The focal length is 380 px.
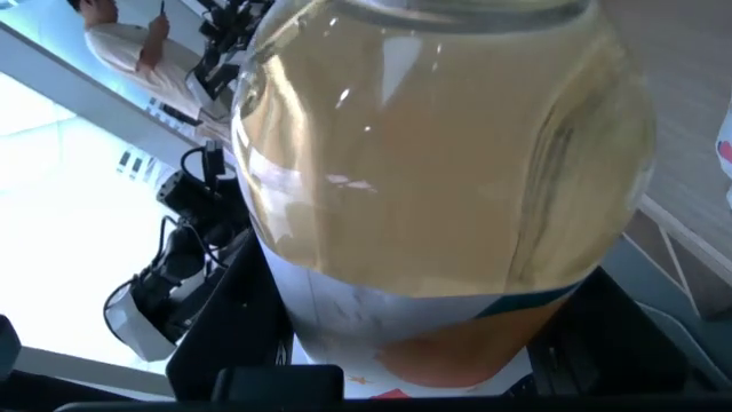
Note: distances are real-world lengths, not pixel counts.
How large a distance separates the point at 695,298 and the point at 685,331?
0.112 metres

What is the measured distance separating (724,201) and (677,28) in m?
0.298

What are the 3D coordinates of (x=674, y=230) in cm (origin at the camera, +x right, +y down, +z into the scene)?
(34.6, 3.0, 41.2)

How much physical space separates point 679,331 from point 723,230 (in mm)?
723

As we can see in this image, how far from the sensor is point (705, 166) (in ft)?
1.391

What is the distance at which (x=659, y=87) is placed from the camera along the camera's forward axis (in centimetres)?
50.9

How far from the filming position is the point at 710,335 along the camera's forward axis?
0.857 m

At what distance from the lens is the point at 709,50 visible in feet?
1.602

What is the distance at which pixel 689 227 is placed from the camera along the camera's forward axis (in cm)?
40.5

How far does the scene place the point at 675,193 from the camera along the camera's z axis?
431mm

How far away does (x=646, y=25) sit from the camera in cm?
57.4

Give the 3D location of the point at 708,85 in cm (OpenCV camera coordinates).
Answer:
(43.5, -15.0, 46.7)

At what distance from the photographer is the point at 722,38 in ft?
1.596

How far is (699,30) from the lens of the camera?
51.2cm

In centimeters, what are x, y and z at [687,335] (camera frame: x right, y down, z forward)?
(78.1, 31.9, 89.0)
